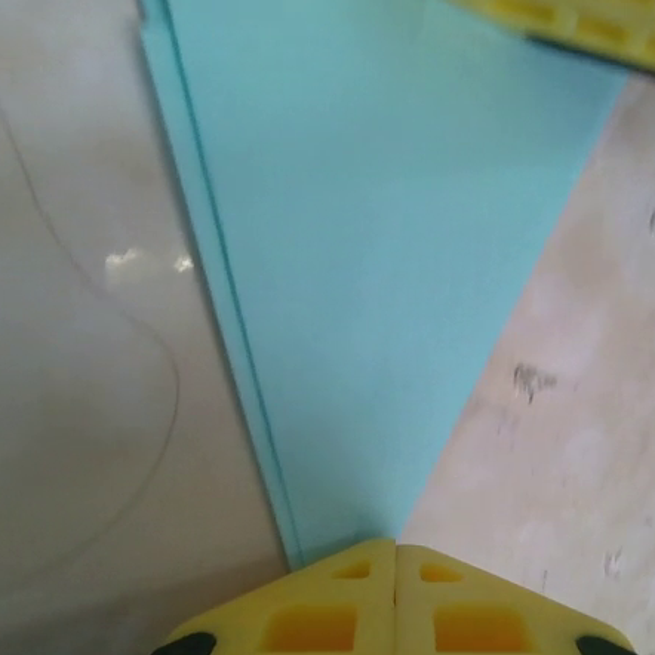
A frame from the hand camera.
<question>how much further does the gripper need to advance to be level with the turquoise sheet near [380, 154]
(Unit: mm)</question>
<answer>22 millimetres.</answer>
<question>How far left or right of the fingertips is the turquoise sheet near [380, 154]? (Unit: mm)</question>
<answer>3 millimetres left.</answer>
